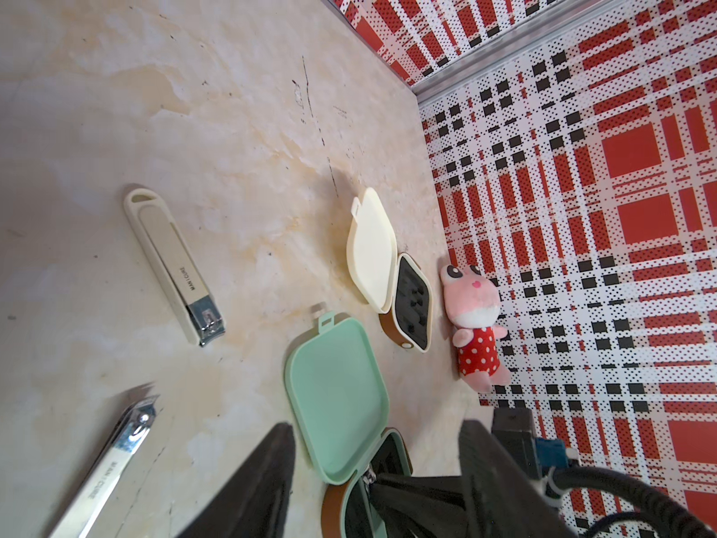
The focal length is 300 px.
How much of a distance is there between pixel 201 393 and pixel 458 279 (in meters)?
0.430

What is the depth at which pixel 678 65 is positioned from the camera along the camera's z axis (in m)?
0.452

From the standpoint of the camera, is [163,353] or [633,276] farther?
[633,276]

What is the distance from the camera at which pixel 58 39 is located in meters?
0.158

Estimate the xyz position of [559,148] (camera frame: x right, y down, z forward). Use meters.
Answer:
(0.385, -0.216, 0.553)

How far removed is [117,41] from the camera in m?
0.180

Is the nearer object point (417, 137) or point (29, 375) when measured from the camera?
point (29, 375)

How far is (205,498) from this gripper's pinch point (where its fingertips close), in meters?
0.137

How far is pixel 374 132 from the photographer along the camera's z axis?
0.434 meters

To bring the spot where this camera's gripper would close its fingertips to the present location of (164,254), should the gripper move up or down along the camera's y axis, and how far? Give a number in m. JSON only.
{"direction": "up", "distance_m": 0.057}

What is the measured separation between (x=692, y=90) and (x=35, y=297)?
0.785 m

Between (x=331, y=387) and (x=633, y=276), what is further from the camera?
(x=633, y=276)

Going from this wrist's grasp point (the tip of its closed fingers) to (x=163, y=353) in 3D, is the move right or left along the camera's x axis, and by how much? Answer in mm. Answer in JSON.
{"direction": "left", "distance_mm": 110}

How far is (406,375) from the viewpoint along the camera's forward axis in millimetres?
377

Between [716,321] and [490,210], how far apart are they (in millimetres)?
393

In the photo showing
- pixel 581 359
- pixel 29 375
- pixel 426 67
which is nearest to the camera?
pixel 29 375

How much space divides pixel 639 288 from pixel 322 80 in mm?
605

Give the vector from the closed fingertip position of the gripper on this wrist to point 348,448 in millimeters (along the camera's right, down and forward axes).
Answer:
(-13, 97, 171)

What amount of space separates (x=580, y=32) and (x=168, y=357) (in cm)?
76.1

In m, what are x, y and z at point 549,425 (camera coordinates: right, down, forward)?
(0.393, 0.300, 0.599)

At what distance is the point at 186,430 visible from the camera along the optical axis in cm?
17.2

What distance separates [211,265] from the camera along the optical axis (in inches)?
7.87

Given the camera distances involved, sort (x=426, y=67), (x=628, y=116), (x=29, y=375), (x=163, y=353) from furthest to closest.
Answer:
(x=426, y=67), (x=628, y=116), (x=163, y=353), (x=29, y=375)

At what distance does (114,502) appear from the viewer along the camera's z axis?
14.4 cm

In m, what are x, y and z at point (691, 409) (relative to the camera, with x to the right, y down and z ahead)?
(0.559, 0.221, 0.476)

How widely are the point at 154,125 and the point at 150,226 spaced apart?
6.1cm

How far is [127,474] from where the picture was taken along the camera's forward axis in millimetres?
148
